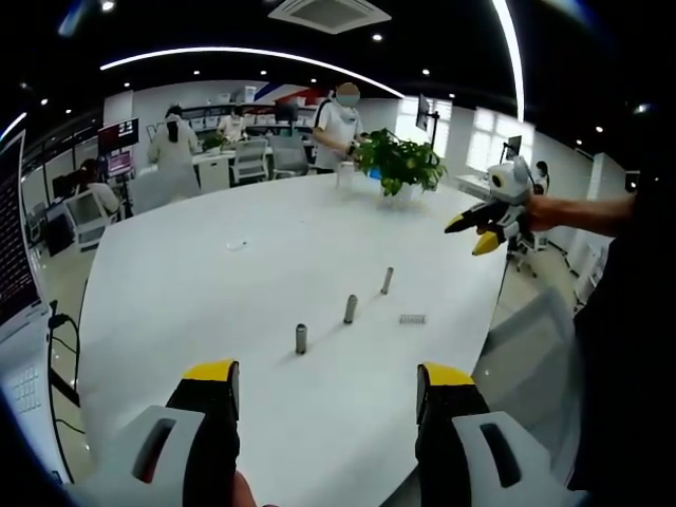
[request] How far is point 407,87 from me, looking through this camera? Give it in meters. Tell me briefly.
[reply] The camera is 4.36 meters from point 407,87.
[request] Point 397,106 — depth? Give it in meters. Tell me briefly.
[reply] It's roughly 4.87 meters from the lens.
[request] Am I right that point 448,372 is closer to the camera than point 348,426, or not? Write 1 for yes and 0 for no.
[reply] 1
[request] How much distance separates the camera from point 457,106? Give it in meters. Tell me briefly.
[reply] That's 3.98 meters.
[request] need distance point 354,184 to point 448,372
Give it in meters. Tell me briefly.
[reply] approx 1.26 meters
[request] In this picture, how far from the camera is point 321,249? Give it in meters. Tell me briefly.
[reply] I'd estimate 0.56 meters.
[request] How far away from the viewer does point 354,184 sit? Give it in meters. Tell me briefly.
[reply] Somewhere near 1.23 meters.
